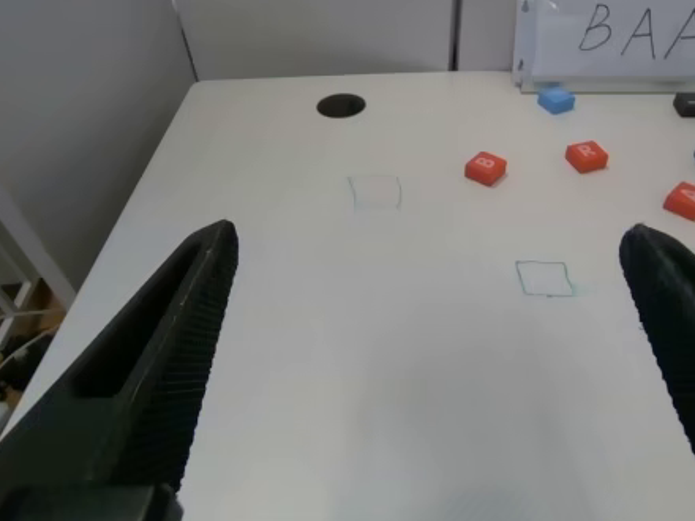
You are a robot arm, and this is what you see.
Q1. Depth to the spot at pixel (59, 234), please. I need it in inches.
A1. 22.0

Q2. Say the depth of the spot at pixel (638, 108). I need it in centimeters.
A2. 56.7

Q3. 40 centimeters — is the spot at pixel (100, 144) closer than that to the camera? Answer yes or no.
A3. no

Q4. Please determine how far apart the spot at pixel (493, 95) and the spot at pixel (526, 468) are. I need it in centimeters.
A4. 45.7

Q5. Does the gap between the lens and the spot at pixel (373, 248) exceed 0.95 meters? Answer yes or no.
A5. no

